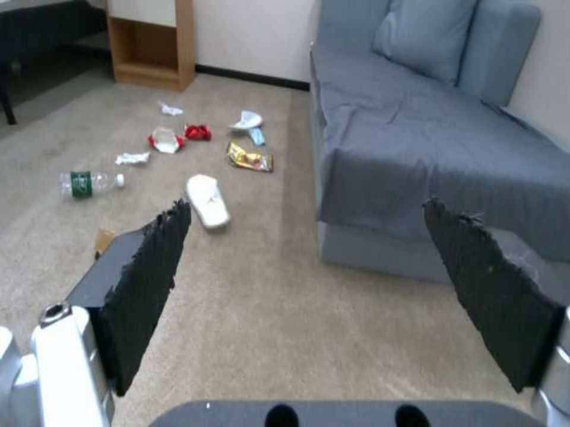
Between the point at <231, 119> and the point at <9, 144>, the one that comes first in depth is the point at <9, 144>.
From the camera's viewpoint, the closer of the point at <326, 322> and the point at <208, 158> is the point at <326, 322>.
The depth of the point at <157, 37> is 6.2 ft.
The straight-line distance between the point at <9, 144> and the point at <326, 322> is 4.2 ft.
Behind the point at <469, 62>, at a greater camera distance, sits the point at <223, 44>, by 2.4 ft.
